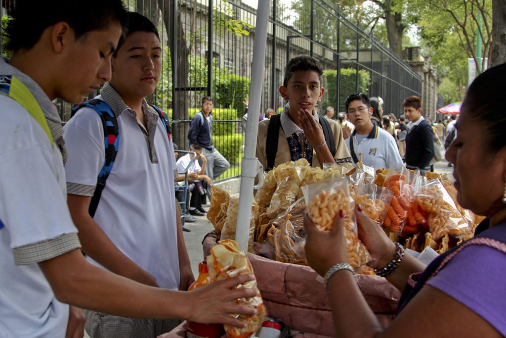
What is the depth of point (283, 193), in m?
2.12
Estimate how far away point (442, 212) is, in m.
2.03
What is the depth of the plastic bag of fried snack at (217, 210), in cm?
224.4
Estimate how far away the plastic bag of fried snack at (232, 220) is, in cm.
200.4
